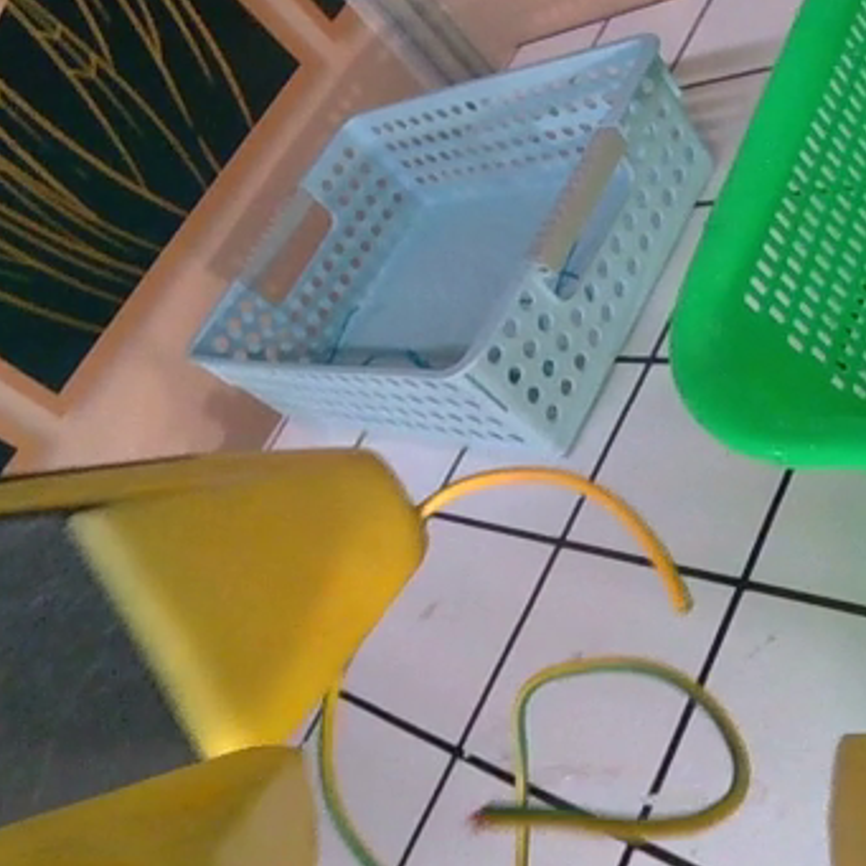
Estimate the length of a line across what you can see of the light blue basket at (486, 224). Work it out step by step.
True size ≈ 22.4 cm
Edges: (366, 425), (556, 60)
Apparent size = √((556 - 366)² + (425 - 60)²) = 411 px
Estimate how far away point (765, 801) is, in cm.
32.5
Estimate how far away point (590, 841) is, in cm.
35.6
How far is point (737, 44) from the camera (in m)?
0.598
